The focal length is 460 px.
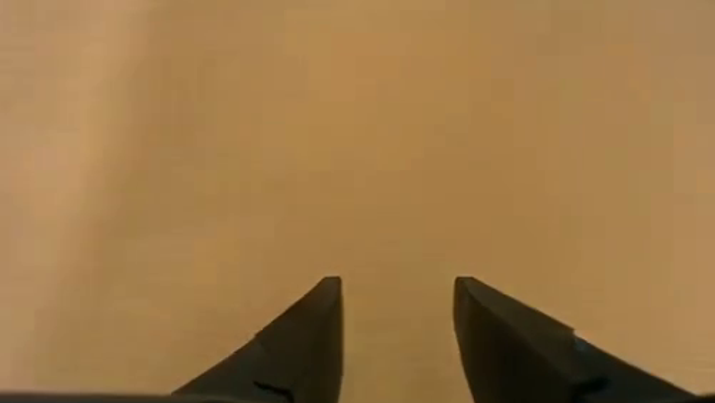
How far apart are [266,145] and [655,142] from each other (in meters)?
0.14

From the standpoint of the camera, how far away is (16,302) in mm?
119

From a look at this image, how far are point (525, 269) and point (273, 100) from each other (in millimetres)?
95

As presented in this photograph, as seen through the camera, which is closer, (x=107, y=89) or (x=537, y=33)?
(x=107, y=89)

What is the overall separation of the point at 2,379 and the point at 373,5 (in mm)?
150

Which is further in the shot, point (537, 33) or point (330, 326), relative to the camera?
point (537, 33)

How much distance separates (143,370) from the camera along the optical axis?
0.12m

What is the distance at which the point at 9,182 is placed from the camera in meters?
0.12

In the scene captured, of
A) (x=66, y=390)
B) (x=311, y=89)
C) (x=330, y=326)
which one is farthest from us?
(x=311, y=89)

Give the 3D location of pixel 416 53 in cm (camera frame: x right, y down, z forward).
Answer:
(1.9, -4.8, 15.3)

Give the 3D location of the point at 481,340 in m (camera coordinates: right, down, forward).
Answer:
(0.024, 0.027, 0.088)

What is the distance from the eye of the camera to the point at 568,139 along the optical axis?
0.519 ft

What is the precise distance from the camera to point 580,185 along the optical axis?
0.16m

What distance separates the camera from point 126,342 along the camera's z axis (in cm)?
12.2

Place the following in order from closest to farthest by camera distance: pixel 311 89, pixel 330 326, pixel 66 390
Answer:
pixel 330 326
pixel 66 390
pixel 311 89

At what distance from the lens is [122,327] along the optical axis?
122mm

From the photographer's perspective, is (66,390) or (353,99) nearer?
(66,390)

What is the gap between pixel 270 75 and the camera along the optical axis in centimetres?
14.3

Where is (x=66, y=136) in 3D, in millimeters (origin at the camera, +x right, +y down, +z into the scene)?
(-81, -18, 129)

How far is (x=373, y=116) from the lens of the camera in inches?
5.76

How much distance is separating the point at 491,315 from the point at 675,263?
0.11 m

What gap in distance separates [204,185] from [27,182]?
0.05 meters
